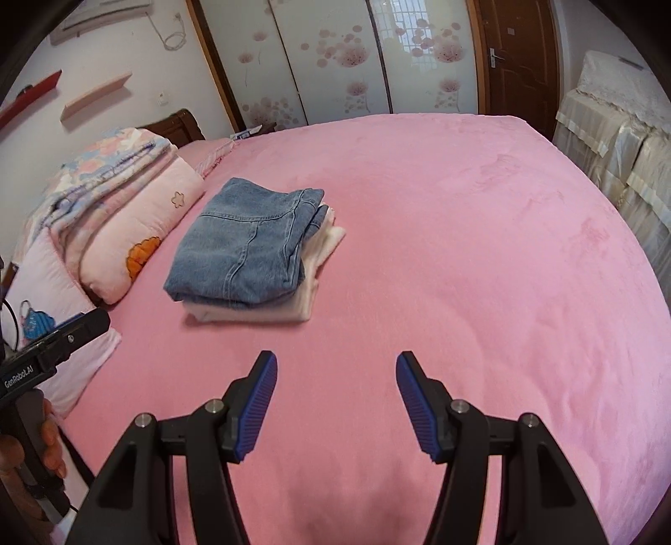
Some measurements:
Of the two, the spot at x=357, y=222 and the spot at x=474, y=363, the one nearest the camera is the spot at x=474, y=363.
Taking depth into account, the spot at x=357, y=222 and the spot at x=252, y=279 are 275 millimetres apart.
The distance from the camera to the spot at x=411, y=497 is 210 millimetres.
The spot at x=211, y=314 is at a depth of 439 millimetres.
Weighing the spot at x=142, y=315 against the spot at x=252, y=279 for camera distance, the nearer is the spot at x=252, y=279.
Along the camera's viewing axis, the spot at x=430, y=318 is 352 millimetres out.
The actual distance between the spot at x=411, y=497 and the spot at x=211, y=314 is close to 435 millimetres.
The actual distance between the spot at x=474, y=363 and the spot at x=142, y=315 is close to 718 millimetres.
